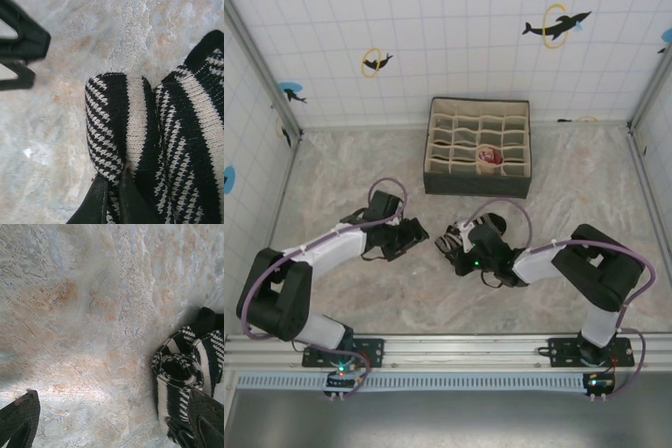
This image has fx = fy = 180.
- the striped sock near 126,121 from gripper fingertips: 1.3 inches
